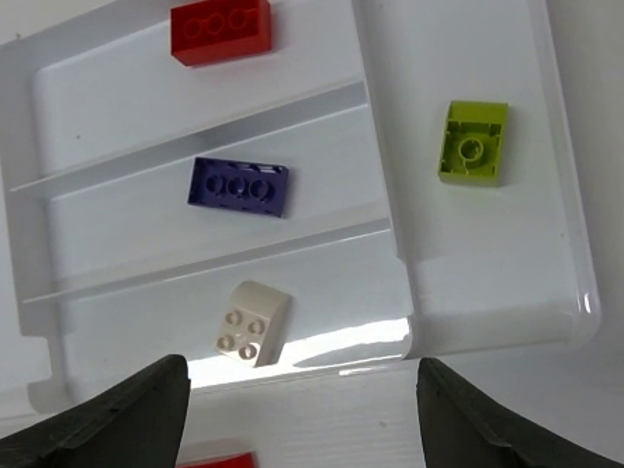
### Is it wrong to say the purple-blue brick located at (229, 184) isn't to the left of the lime green brick located at (475, 124)?
yes

### If you were moving the lime green brick located at (475, 124) instead, would you move it left or right, as the camera sees it, to put it dead centre?
left

